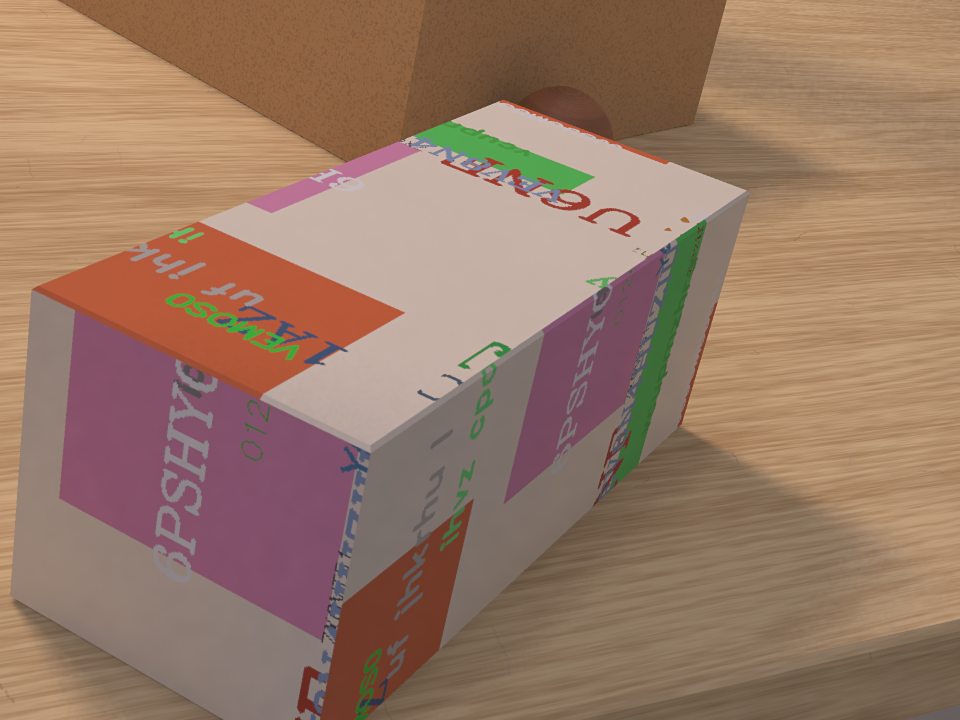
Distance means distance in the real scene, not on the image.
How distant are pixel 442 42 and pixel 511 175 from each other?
16.6cm

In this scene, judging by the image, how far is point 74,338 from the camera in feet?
0.937

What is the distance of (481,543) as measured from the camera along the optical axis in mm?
327

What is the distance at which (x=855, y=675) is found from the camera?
0.367 m

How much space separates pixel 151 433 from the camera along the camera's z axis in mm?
284

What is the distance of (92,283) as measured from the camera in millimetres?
292

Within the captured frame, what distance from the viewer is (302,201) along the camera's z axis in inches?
13.53

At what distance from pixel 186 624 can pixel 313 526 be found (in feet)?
0.135

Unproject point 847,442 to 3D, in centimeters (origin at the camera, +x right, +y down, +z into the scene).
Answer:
(10.4, 2.3, 44.9)

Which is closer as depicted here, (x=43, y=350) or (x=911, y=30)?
(x=43, y=350)

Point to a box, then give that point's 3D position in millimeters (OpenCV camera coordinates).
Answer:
[357, 406], at (-21, 8, 271)

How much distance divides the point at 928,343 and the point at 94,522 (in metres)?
0.316

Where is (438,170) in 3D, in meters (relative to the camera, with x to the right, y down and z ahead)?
(-0.010, -0.045, 0.376)

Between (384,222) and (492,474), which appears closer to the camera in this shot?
(492,474)

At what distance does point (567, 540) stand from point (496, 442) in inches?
2.89

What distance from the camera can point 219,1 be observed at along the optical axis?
588 mm

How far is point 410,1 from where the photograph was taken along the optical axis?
0.523m

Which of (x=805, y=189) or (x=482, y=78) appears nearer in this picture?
(x=482, y=78)
